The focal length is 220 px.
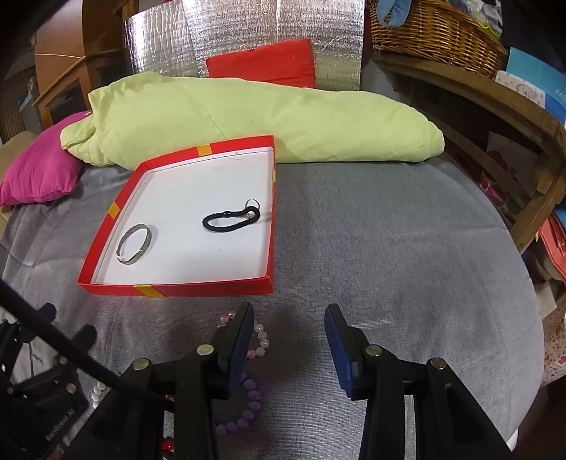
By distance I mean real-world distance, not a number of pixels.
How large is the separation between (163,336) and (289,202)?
0.720 ft

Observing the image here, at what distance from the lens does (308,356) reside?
158mm

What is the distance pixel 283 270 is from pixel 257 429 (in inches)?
5.96

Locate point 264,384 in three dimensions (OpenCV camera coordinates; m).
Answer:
(-0.015, 0.120, 0.143)

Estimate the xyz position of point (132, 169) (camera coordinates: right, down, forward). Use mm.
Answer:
(-312, -133, 374)

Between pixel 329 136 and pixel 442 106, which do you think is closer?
pixel 329 136

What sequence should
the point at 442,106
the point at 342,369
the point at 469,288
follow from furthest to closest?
the point at 442,106 → the point at 469,288 → the point at 342,369

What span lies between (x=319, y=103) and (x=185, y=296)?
36.1 cm

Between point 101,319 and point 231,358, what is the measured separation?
23.0 cm

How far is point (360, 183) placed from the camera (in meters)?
0.325

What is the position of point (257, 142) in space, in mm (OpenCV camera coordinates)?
(-44, -149, 355)

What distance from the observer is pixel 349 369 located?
66mm

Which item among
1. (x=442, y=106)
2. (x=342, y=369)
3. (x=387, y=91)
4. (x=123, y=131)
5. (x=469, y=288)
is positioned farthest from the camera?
(x=387, y=91)

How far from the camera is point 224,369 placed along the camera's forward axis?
0.220 feet

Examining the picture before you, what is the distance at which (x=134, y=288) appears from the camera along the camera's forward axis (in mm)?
186

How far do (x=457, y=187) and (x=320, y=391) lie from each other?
41.4 centimetres

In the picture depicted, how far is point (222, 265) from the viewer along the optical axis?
0.721 ft

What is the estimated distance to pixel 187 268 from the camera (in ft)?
0.723

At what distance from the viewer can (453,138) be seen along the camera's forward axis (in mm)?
571

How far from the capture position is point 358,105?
0.345m

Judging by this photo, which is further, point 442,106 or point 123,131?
point 442,106

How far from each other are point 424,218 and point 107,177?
0.653 m

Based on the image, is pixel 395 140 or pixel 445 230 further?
pixel 395 140
